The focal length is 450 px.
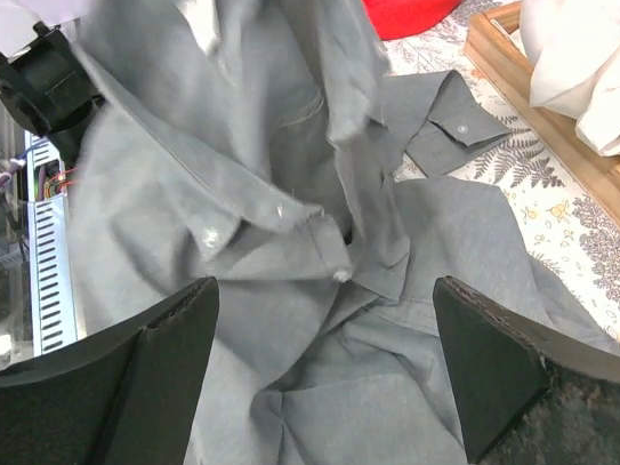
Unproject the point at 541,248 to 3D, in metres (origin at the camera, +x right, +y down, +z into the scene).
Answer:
(0.219, 0.015, 0.411)

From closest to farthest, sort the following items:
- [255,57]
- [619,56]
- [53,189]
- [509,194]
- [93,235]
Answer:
1. [255,57]
2. [93,235]
3. [619,56]
4. [509,194]
5. [53,189]

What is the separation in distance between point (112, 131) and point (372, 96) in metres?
0.148

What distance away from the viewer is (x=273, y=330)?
0.307m

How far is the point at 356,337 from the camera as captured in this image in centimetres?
35.3

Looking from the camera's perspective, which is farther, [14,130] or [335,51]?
[14,130]

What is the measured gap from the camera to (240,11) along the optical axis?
7.85 inches

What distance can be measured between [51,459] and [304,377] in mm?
300

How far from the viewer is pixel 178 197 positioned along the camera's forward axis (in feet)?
0.831

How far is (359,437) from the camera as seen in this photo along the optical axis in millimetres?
318

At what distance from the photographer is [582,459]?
0.208ft

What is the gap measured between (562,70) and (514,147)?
0.155 meters

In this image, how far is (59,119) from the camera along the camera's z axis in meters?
0.438

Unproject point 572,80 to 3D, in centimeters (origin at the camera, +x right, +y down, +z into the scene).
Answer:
(20.0, -11.6, 32.9)

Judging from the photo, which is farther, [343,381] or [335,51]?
[343,381]

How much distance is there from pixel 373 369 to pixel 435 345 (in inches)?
1.95

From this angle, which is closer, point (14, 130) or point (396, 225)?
point (396, 225)

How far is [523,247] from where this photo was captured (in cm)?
32.1

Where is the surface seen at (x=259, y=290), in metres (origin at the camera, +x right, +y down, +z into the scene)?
(-0.034, 0.040, 0.307)

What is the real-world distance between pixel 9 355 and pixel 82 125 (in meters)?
0.235

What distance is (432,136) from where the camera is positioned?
1.631 feet

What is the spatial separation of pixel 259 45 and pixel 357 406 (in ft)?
0.825

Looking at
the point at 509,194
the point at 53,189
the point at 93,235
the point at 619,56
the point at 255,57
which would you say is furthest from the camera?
the point at 53,189
